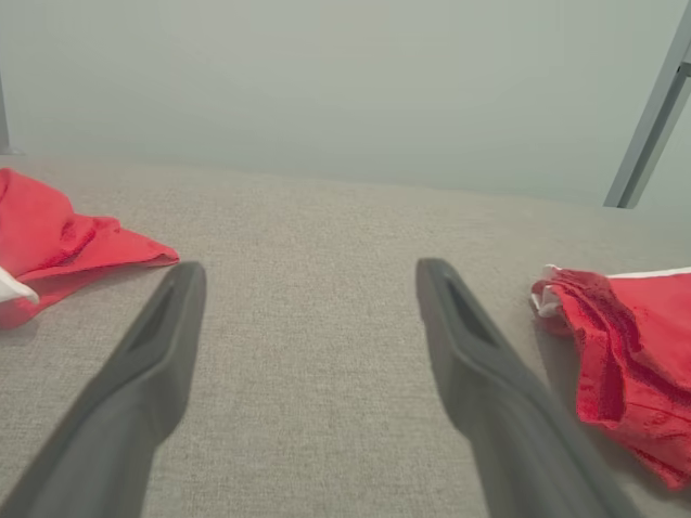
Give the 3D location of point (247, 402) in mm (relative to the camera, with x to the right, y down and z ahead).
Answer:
(-45, 66, 248)

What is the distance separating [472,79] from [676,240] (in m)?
0.39

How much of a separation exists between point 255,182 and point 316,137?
339 mm

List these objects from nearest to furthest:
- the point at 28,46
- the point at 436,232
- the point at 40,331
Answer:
1. the point at 40,331
2. the point at 436,232
3. the point at 28,46

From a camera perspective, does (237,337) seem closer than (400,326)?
Yes

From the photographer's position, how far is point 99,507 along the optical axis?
6.2cm

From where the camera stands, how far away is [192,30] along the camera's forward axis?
693 mm

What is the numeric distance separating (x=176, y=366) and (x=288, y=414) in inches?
6.85

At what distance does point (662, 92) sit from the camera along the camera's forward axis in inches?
32.20

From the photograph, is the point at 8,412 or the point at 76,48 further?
the point at 76,48

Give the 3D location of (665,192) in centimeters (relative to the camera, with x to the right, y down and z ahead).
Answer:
(53.7, -11.3, 91.3)

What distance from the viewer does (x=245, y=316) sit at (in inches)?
11.67

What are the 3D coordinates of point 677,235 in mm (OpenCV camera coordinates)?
(310, -22, 510)

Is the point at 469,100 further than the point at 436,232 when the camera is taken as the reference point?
Yes

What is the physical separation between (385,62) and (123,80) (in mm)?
367

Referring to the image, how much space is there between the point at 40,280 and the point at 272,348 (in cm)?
13.0

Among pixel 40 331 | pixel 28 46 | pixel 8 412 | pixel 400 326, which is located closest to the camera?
pixel 8 412

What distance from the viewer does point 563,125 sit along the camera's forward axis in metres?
0.83

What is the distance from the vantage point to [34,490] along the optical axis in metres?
0.06

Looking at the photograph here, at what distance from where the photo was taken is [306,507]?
21.4 cm

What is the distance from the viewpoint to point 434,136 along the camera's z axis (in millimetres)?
814

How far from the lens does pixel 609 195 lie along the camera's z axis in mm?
904

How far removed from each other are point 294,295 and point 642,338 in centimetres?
18.1
